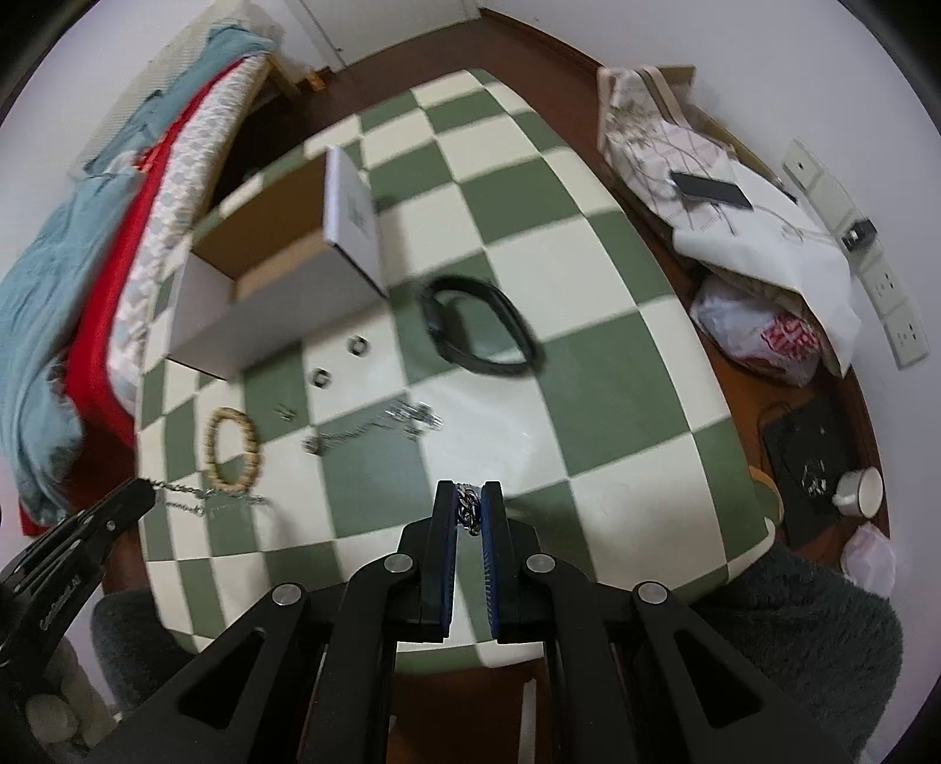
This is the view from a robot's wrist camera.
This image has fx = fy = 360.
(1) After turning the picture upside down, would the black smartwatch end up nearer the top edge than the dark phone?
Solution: Yes
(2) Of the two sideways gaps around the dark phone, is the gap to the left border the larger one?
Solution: Yes
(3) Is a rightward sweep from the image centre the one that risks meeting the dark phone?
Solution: Yes
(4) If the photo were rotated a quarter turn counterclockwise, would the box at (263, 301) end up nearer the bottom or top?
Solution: Bottom
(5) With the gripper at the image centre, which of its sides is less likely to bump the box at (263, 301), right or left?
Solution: Right
